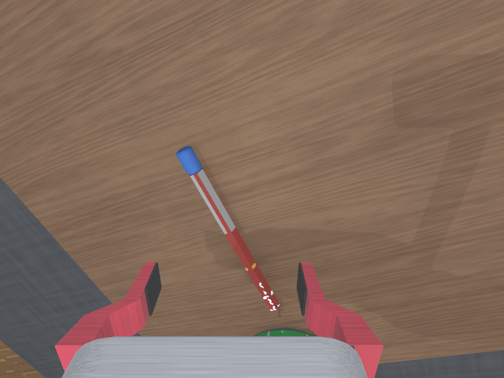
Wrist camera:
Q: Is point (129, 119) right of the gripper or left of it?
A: Left.
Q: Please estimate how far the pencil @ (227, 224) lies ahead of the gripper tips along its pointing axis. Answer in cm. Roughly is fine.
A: 3 cm.
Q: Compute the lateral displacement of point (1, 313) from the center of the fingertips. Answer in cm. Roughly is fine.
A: 22 cm to the left.
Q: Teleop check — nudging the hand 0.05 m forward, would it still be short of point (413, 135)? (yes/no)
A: No.
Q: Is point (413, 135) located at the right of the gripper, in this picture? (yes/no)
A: Yes.
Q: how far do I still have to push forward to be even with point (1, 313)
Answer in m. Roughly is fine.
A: 0.08 m.
